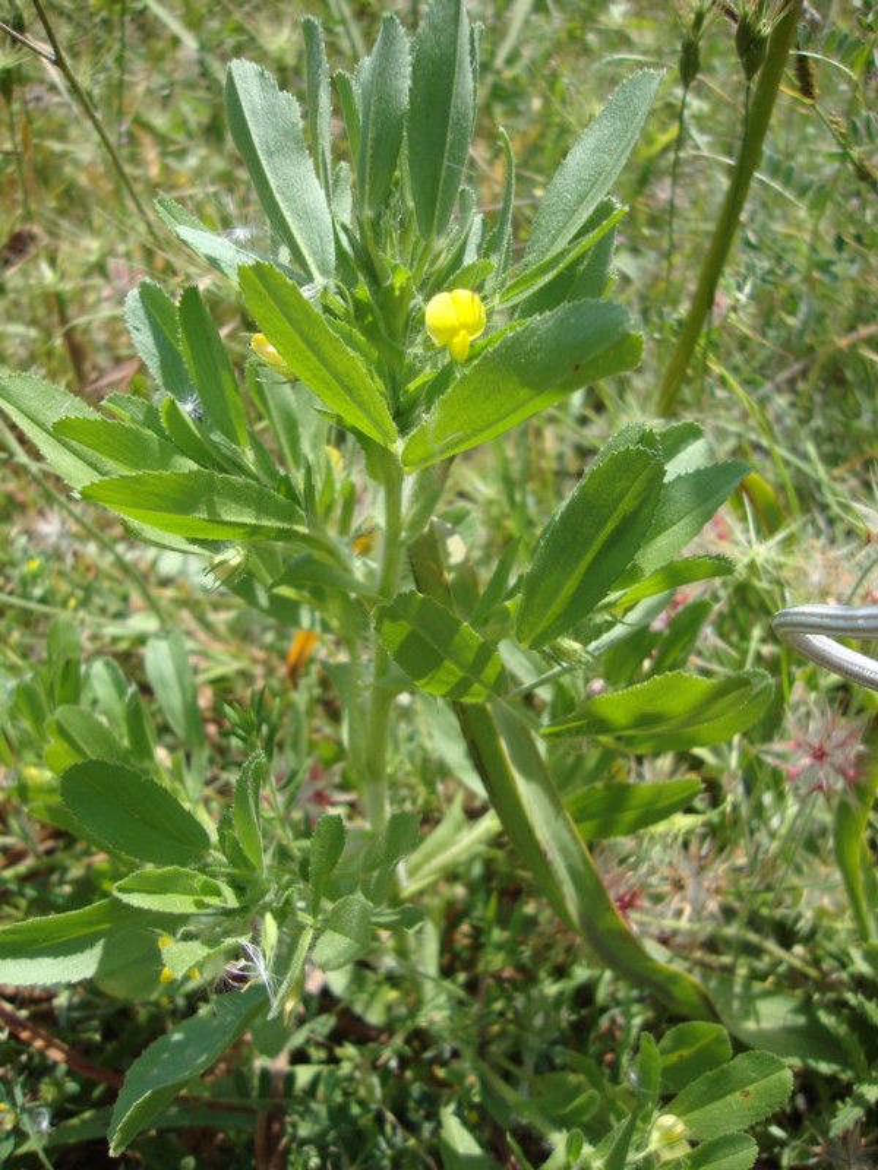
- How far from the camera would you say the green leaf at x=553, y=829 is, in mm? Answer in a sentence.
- The distance between the lens and the green leaf at x=553, y=829 is 343 mm.
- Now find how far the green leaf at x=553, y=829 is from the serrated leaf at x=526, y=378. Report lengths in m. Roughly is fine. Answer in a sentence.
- In the real scene, the serrated leaf at x=526, y=378 and the green leaf at x=553, y=829 are separated by 0.11 m, point to point.
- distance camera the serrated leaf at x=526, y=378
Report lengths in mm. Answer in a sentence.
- Along the camera's viewing axis, the serrated leaf at x=526, y=378 is 276 mm out.
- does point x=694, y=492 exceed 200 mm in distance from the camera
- Yes
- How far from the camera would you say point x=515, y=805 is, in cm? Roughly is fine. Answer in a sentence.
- The distance between the lens and point x=515, y=805 is 34 cm.
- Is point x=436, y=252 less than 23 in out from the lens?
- Yes
